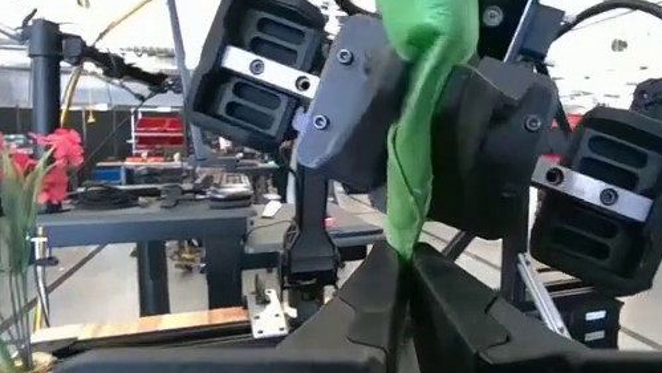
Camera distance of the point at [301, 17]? About 170 millimetres
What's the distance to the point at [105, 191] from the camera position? About 1037 millimetres
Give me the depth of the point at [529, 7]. About 162 millimetres
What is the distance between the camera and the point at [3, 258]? About 405 millimetres
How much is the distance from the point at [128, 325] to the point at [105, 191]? About 458 millimetres
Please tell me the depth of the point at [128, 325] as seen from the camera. About 684 millimetres
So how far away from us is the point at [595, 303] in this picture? About 756 millimetres
